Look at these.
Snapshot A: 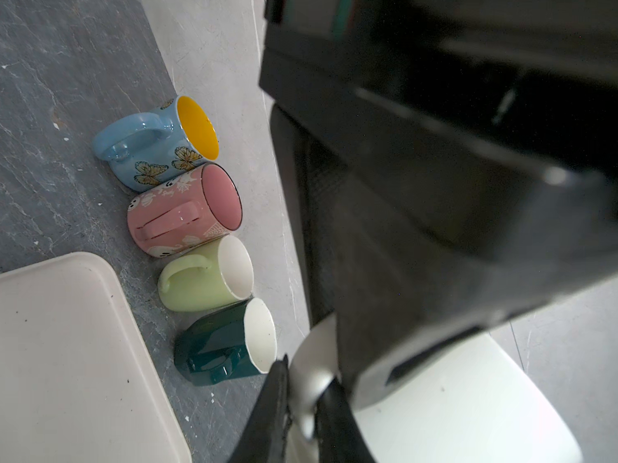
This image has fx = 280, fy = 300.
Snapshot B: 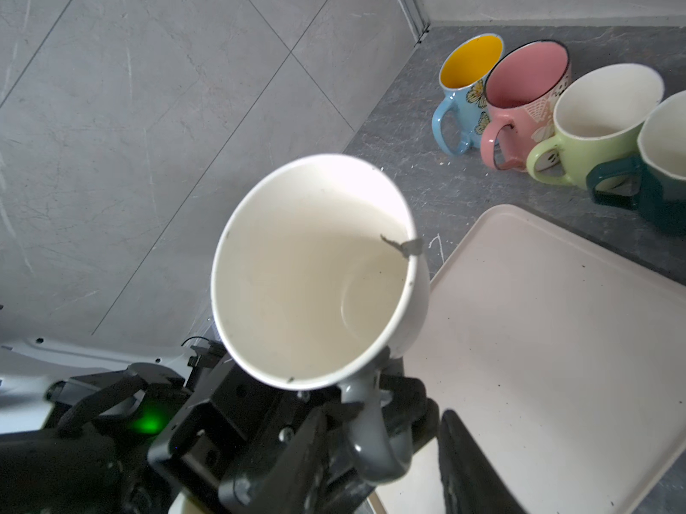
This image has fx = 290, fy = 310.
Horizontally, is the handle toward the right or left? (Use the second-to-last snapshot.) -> left
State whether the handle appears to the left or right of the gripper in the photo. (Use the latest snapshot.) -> right
